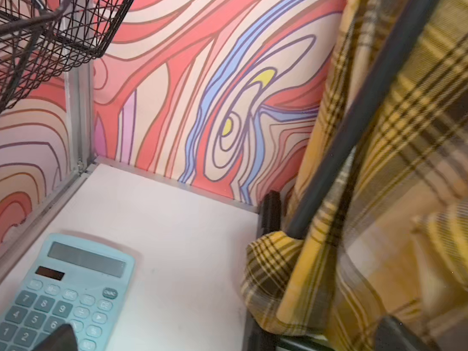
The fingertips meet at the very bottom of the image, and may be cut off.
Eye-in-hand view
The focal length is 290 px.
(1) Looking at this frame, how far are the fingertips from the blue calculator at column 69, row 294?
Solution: 12.2 inches.
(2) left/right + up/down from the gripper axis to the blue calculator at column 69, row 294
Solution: 6.8 inches left, then 7.1 inches down.
